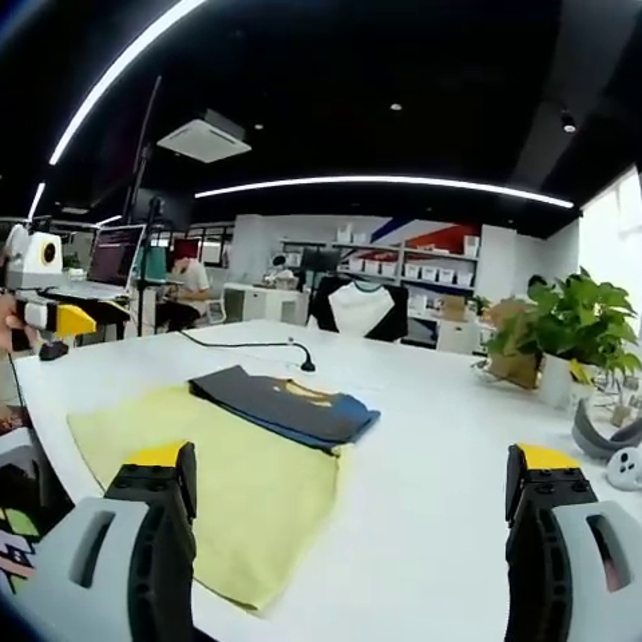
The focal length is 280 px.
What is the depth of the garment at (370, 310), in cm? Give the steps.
Physical size ~ 46.8 cm
Endpoints: (312, 302), (407, 316)
Apparent size = sqrt((407 - 312)**2 + (316 - 302)**2) = 96 px
Distance = focal length * physical size / apparent size = 280 * 46.8 / 96 = 136.5 cm
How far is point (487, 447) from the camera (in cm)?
38.6
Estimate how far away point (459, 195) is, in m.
4.379
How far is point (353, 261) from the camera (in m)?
5.550
